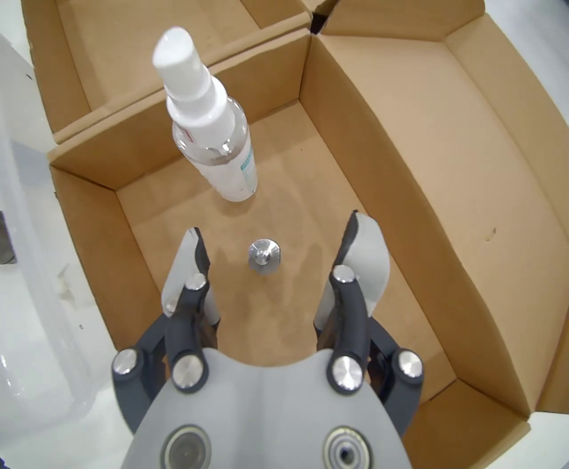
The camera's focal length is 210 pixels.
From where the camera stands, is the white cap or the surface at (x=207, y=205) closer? The white cap
